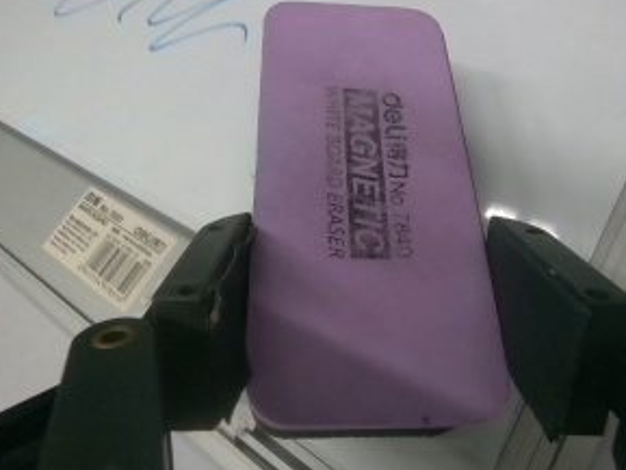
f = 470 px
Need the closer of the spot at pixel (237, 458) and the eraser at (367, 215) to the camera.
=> The eraser at (367, 215).
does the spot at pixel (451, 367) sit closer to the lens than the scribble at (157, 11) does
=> Yes.
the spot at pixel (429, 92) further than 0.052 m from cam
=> Yes.
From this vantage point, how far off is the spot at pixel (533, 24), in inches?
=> ~6.5 in.
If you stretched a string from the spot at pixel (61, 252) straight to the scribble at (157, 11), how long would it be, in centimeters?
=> ~13.6 cm.
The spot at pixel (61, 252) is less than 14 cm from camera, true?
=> No.
